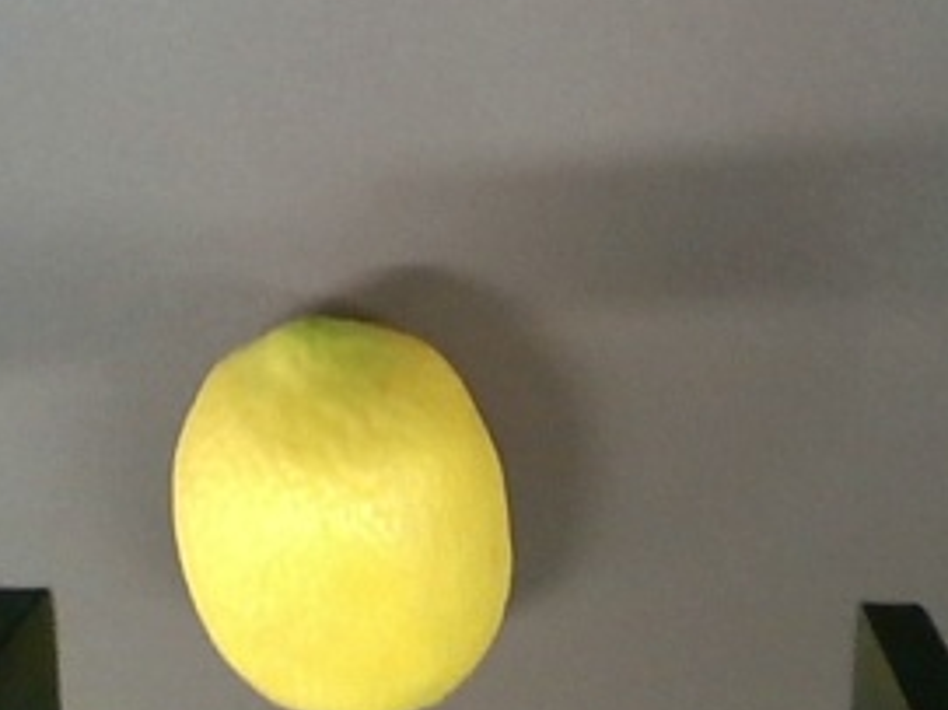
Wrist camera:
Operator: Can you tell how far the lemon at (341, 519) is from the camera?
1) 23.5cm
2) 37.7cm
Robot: 1)
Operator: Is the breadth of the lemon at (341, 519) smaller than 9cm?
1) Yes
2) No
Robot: 1)
